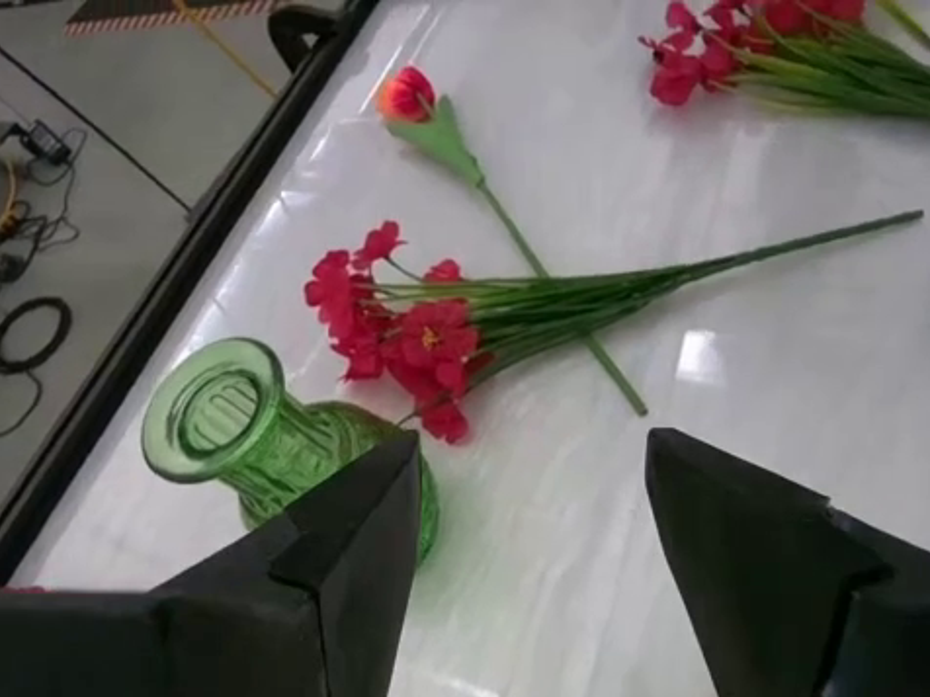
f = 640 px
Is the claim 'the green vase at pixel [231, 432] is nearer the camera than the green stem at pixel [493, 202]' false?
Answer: no
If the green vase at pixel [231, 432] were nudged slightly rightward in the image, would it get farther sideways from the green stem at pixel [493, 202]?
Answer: no
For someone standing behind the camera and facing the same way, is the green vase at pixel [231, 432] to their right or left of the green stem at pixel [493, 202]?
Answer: left
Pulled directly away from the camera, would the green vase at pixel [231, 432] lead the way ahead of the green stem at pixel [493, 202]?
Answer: no
